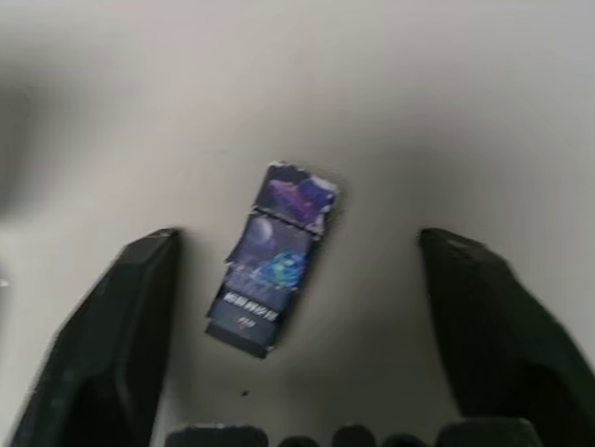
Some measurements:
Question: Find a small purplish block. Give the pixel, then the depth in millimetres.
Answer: (276, 260), 106 mm

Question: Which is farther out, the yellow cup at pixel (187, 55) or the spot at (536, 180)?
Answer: Can't see any yellow cup.

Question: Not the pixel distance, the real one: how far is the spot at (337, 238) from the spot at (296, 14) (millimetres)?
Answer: 63 mm.

